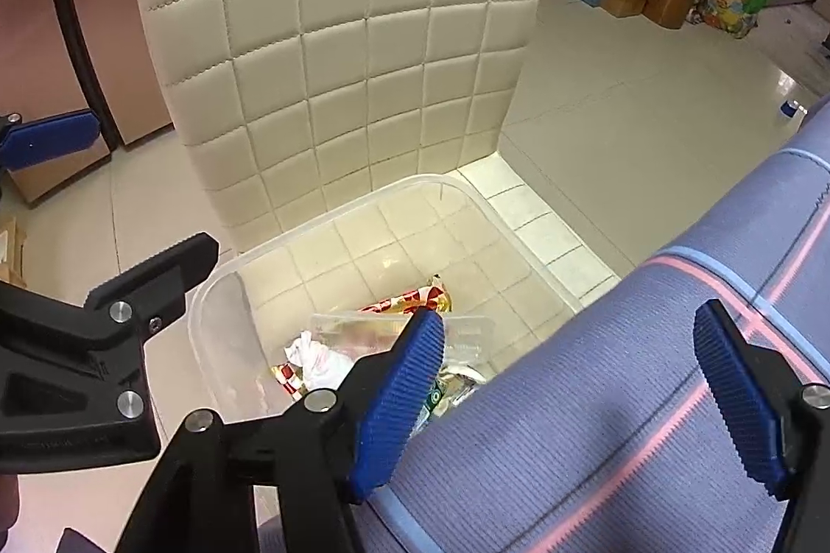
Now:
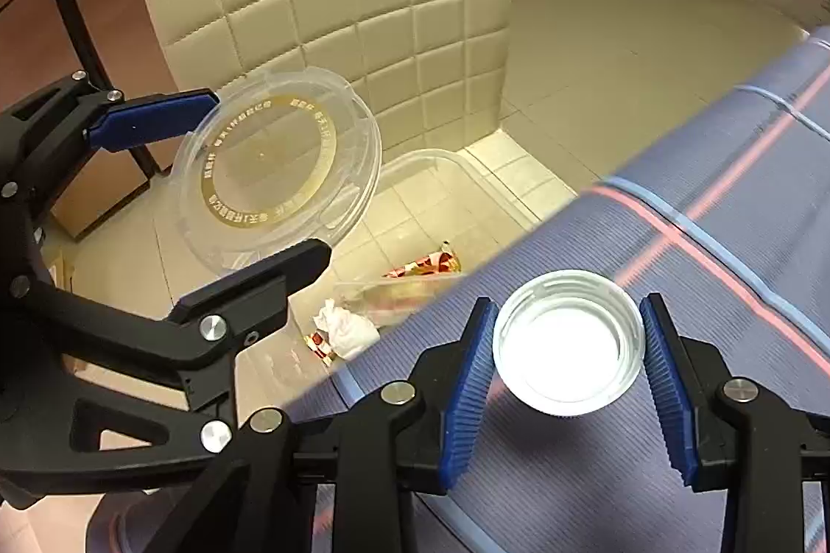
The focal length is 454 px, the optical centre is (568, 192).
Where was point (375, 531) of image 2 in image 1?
on the gripper
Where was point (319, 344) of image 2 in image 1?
[288, 377]
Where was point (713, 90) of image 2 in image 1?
[696, 129]
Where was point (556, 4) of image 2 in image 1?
[546, 23]
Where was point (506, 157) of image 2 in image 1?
[501, 185]
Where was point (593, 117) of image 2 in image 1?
[576, 144]
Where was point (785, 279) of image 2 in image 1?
out of view
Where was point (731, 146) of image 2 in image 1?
[797, 220]
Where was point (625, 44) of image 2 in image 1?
[613, 72]
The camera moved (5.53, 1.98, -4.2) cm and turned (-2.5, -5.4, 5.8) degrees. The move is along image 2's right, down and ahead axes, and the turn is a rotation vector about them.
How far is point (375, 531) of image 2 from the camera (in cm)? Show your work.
In image 1: it moves with the camera, so can't triangulate
Depth by eye ≈ 4.5 cm
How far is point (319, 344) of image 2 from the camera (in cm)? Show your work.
In image 1: (288, 377)
Lens distortion: too large to triangulate
Depth by eye ≈ 40.7 cm
